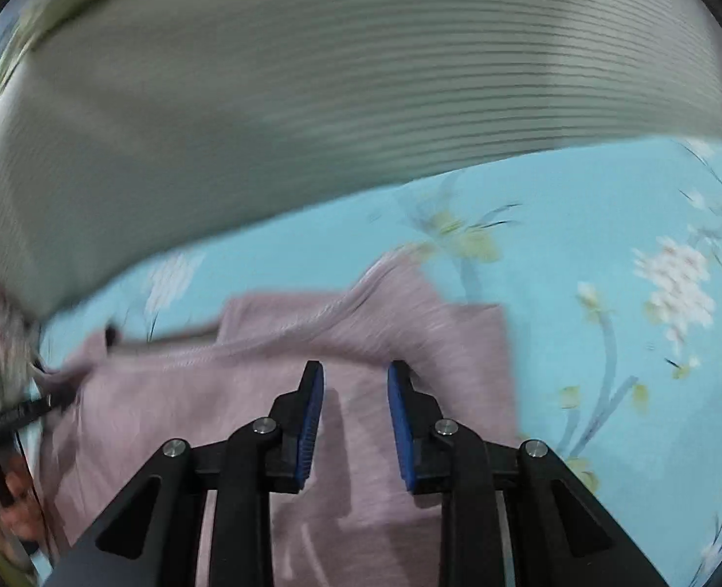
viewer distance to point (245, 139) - 19.7 centimeters
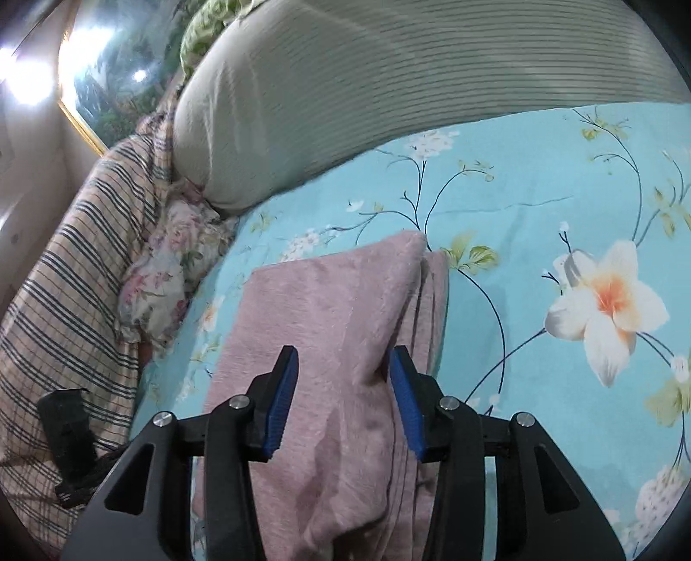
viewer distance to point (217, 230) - 61.4 centimeters
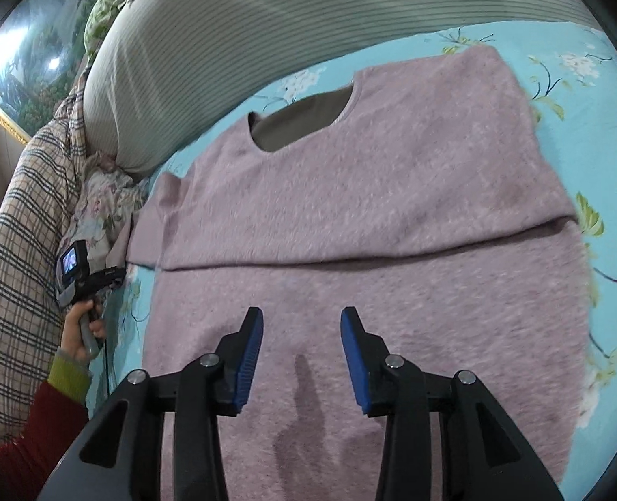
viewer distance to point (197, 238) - 27.4 centimeters
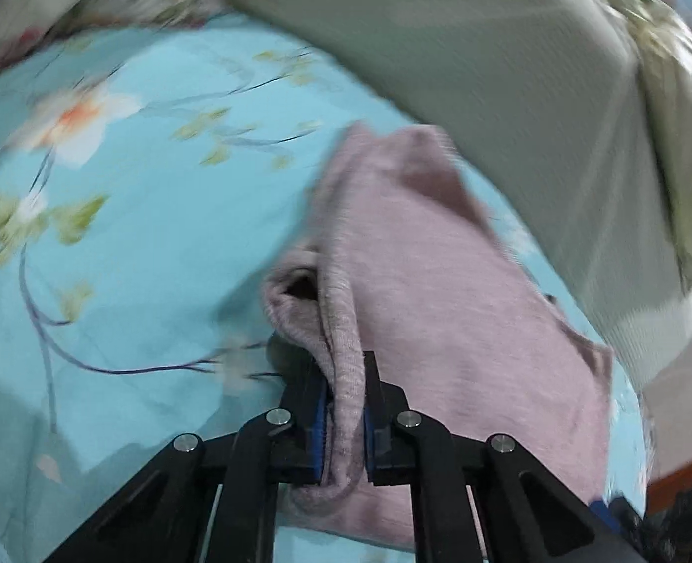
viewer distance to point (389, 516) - 11.2 centimeters
